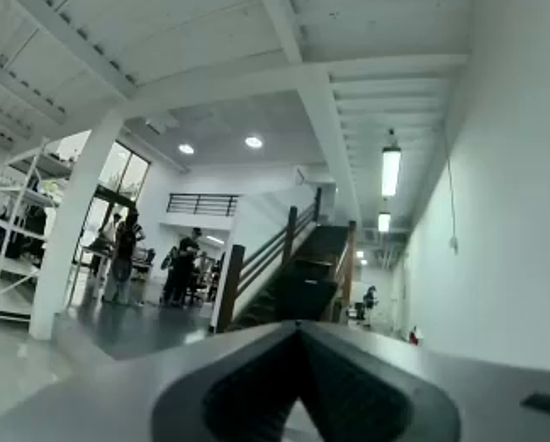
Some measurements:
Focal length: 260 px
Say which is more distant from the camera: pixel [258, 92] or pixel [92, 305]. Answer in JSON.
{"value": "pixel [92, 305]"}

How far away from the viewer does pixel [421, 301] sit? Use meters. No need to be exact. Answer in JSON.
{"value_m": 3.1}

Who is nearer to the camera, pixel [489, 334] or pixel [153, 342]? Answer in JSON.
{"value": "pixel [489, 334]"}

